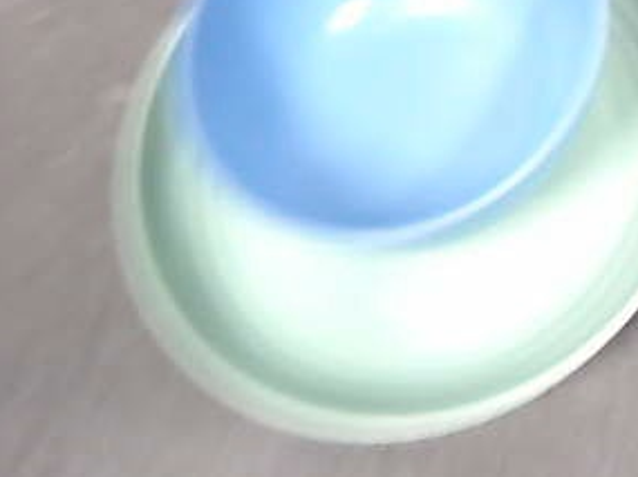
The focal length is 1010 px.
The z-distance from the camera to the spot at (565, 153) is 337 mm.
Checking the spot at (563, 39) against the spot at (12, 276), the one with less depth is the spot at (563, 39).
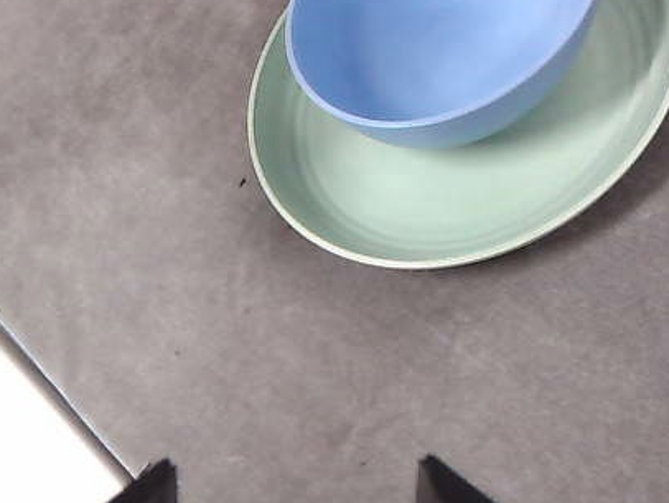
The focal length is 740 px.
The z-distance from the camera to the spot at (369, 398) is 328 mm.
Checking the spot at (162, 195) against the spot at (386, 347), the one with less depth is the spot at (386, 347).
